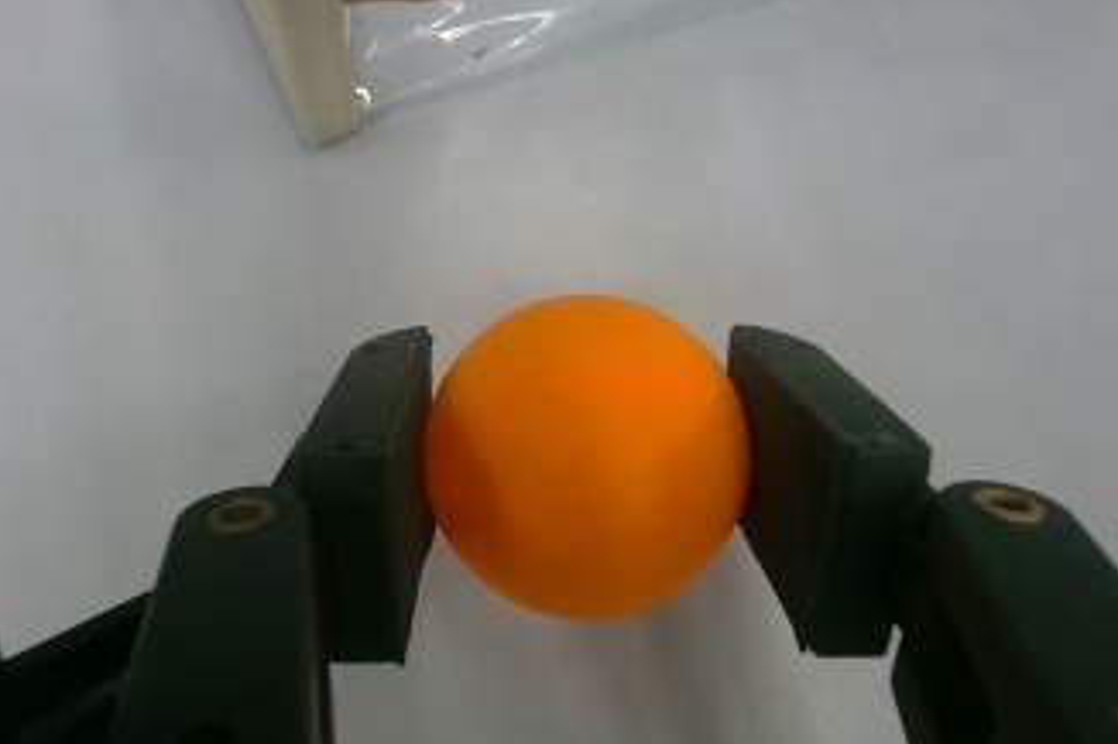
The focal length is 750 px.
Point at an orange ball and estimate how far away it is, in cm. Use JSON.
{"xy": [584, 420], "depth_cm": 8.7}
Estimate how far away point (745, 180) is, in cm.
13.2
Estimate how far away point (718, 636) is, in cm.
11.7
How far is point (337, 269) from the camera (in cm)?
13.1
